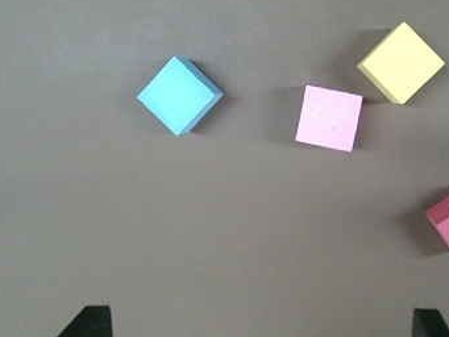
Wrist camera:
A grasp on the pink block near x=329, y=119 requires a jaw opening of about fifty-nine millimetres.
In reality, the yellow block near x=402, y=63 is sixty-four millimetres wide.
